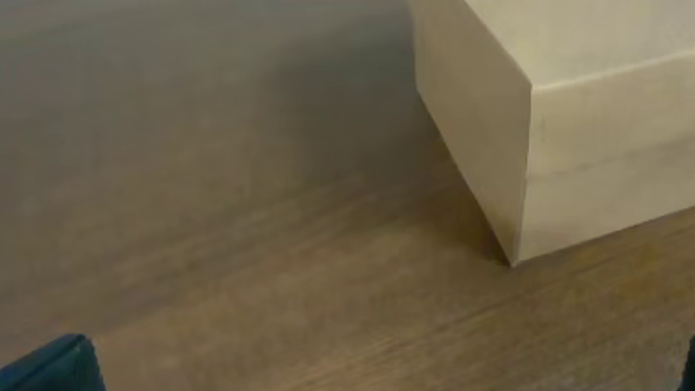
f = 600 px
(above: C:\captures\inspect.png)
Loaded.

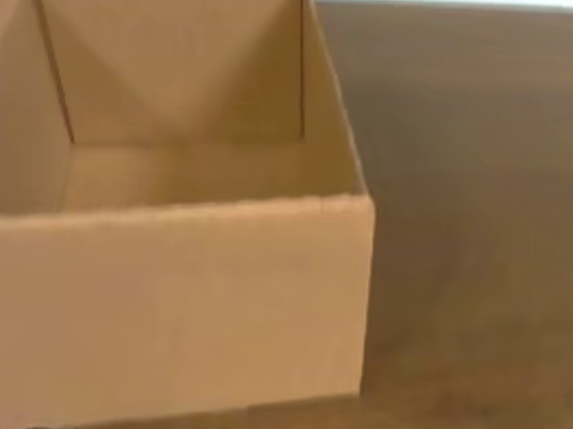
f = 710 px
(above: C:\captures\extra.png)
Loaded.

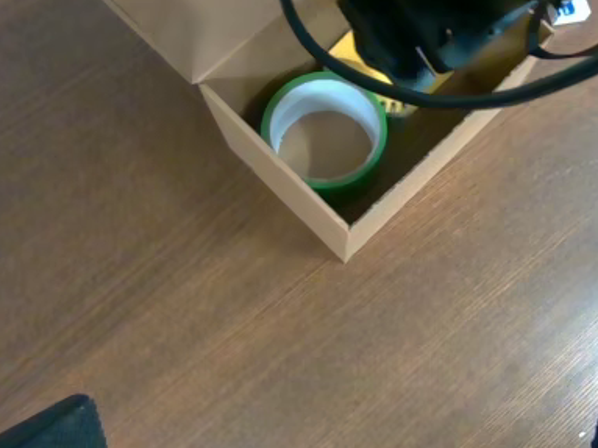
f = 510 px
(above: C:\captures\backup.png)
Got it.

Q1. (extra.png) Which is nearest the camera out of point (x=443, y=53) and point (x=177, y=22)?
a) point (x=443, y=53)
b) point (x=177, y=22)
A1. b) point (x=177, y=22)

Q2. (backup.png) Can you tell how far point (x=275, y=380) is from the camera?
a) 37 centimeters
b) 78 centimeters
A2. a) 37 centimeters

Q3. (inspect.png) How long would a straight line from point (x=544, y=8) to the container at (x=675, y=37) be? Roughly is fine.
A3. 5 centimeters

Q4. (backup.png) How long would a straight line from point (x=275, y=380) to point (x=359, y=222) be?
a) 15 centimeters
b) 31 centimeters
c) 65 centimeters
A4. a) 15 centimeters

